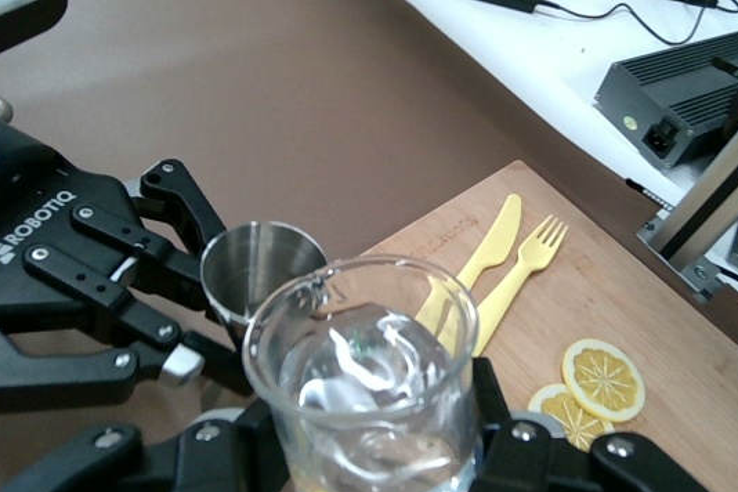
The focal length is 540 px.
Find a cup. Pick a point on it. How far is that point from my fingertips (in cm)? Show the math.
Where the fingertips would meet: at (395, 384), depth ≈ 16.4 cm
Cup: at (366, 389), depth ≈ 13.8 cm
Ahead = object depth - fingertip depth = 13.8 - 16.4 = -2.6 cm
Right of the fingertips ≈ -0.6 cm
Down from the fingertips ≈ -0.8 cm
Straight-line distance = √(ahead² + right² + down²) = √((-2.6)² + (-0.6)² + (-0.8)²) = 2.8 cm
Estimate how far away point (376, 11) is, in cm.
64.6
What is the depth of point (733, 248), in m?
0.494
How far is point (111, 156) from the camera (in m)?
0.432
